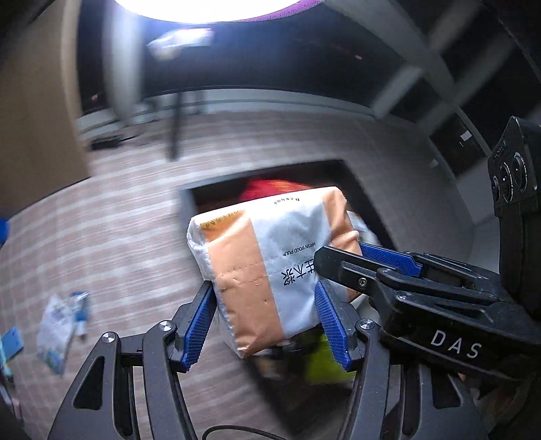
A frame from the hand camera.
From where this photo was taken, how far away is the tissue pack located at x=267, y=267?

11.1 centimeters

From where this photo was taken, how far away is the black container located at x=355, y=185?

36.6 centimeters

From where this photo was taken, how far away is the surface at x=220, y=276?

10.2 centimeters

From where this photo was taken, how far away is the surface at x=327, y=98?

56.1 centimeters

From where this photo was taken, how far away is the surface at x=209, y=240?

10.3 centimeters

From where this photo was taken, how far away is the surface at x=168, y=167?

29.1 centimeters

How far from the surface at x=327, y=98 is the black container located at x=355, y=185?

38.9 centimeters

